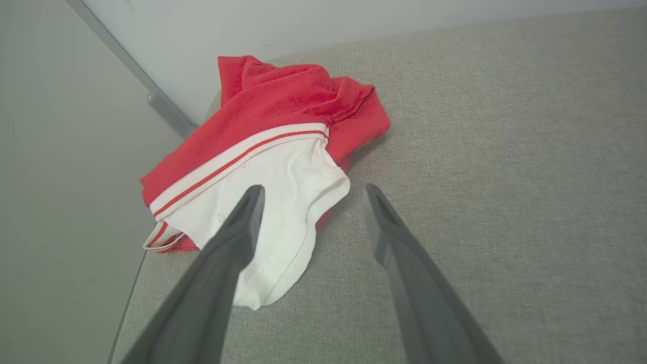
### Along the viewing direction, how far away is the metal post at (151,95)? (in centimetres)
60.8 centimetres.

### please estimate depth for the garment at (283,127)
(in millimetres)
194 millimetres.

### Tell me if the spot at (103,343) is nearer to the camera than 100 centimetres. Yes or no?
Yes.

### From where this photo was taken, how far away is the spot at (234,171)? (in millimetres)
205 millimetres.

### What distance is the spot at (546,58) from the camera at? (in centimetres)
23.3 centimetres.

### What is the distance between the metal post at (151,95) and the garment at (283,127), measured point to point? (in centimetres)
59.6 centimetres.

